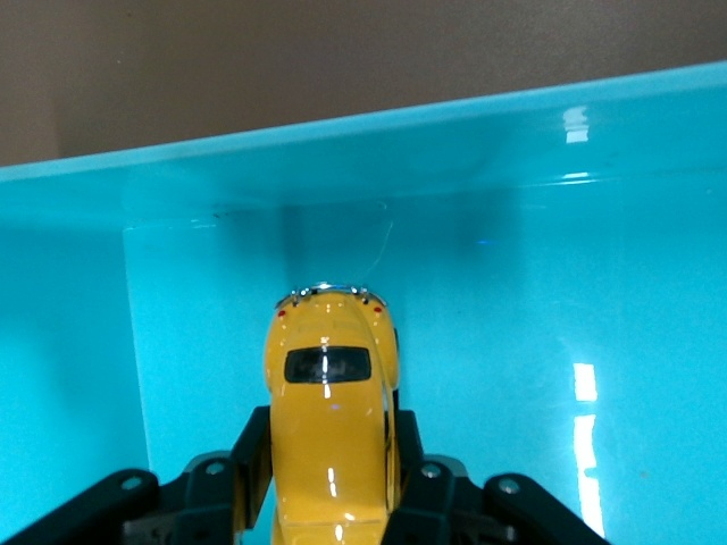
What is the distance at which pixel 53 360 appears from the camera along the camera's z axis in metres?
0.208

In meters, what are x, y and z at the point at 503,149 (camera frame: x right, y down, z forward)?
(0.039, -0.035, 0.123)

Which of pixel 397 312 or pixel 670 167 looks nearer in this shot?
pixel 670 167

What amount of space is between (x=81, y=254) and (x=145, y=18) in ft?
0.419

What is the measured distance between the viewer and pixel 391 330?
6.20 inches

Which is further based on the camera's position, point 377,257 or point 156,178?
point 377,257

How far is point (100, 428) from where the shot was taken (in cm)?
22.6

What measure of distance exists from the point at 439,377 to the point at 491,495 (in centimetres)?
9.8

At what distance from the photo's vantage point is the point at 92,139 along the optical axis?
9.60 inches

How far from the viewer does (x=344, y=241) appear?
20.9cm

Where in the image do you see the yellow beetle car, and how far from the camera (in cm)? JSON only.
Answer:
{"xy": [331, 421], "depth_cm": 14.0}

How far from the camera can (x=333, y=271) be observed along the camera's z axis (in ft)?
0.696

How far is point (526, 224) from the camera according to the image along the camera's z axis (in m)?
0.185

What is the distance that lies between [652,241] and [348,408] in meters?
0.135

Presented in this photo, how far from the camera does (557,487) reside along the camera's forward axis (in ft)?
0.634

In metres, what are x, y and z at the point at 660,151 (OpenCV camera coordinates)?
(0.091, -0.038, 0.135)

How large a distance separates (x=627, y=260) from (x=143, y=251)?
23.9 centimetres
